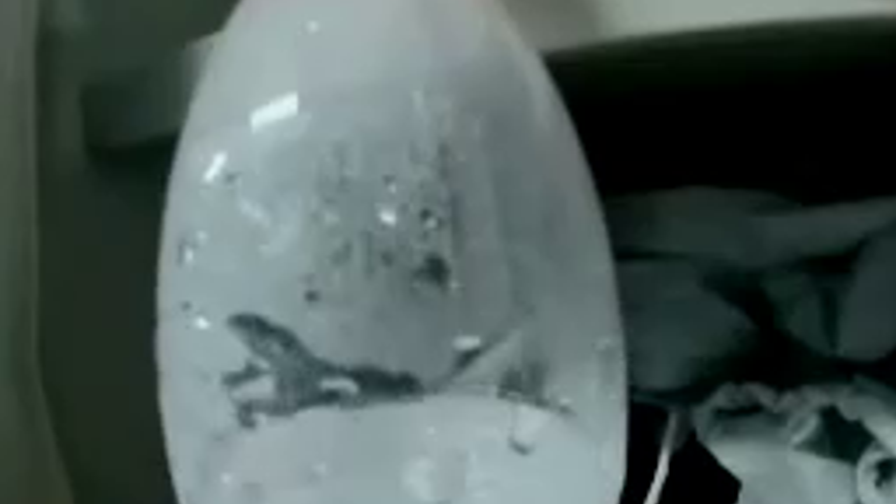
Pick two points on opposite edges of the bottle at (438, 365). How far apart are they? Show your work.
True size ≈ 5.4 cm
Edges: (164, 393), (620, 348)
Apparent size = √((620 − 164)² + (393 − 348)²) = 458 px
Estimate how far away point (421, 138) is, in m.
0.048
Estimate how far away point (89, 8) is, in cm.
12.6
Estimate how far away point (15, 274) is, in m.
0.093
